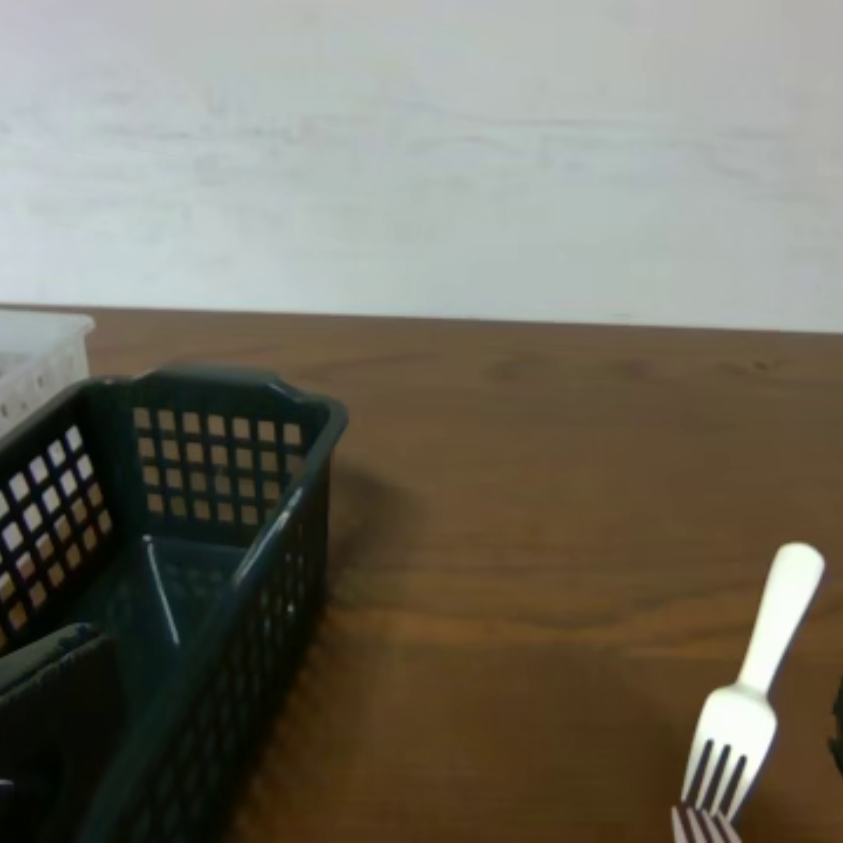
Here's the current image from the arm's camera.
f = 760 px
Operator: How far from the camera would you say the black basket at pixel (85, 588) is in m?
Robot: 0.346m
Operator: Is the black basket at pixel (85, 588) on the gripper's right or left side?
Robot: Left
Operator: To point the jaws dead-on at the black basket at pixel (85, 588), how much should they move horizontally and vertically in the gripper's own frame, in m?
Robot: 0.178m left / 0.143m down
